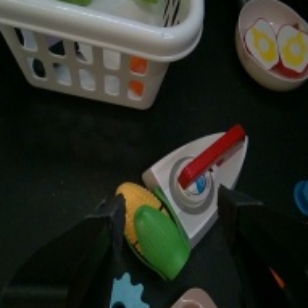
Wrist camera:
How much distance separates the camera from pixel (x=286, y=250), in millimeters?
60 millimeters
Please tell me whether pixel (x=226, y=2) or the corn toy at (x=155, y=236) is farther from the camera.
Pixel (x=226, y=2)
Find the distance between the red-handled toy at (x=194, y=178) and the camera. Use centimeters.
25.0 centimeters
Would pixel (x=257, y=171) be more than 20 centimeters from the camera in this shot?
Yes
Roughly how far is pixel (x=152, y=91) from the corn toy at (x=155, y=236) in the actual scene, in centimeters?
12.6 centimeters
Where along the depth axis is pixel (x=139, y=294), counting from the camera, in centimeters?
23.3 centimeters
